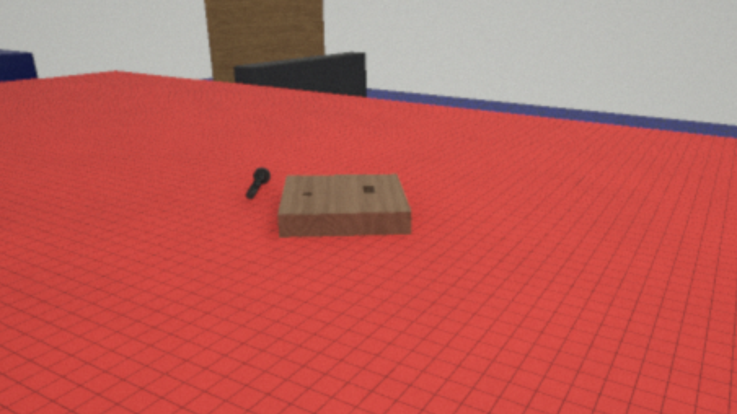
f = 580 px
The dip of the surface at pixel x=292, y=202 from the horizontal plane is 0 deg.
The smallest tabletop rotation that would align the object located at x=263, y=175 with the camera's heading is 1 deg.
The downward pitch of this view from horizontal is 19 deg.
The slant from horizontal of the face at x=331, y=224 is 90 deg.
